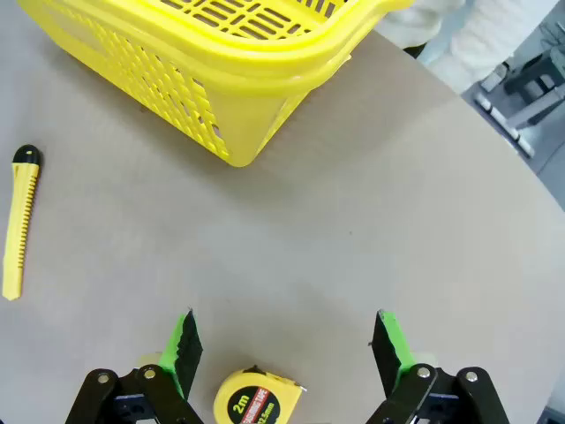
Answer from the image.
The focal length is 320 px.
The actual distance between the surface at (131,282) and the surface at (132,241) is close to 3.5 centimetres.
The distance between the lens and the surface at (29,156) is 26.1 centimetres.
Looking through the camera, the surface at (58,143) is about 27.5 centimetres away.
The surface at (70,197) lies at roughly 26.5 centimetres from the camera.
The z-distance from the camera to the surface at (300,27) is 29.3 centimetres.
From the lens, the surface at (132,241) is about 25.7 centimetres away.
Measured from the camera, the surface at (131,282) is 25.1 centimetres away.
